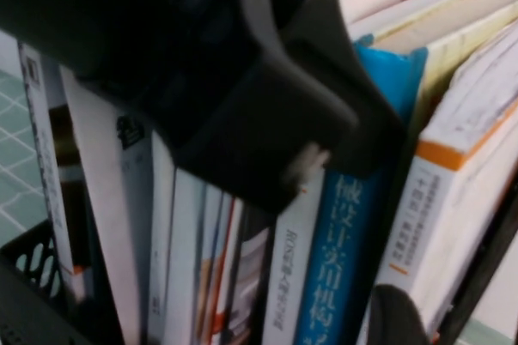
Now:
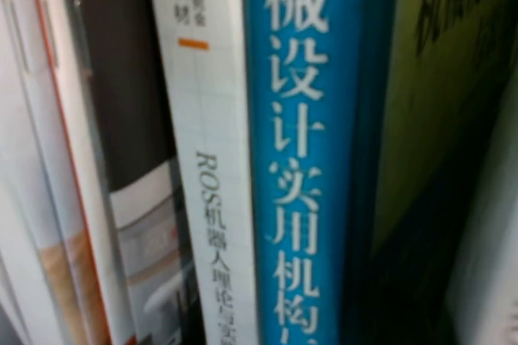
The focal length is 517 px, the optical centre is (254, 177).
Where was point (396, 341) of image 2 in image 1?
on the gripper
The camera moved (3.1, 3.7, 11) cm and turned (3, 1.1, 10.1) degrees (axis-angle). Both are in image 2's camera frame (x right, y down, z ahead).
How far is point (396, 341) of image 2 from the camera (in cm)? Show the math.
Same point in image 1: it moves with the camera, so can't triangulate
Depth ≈ 8.8 cm
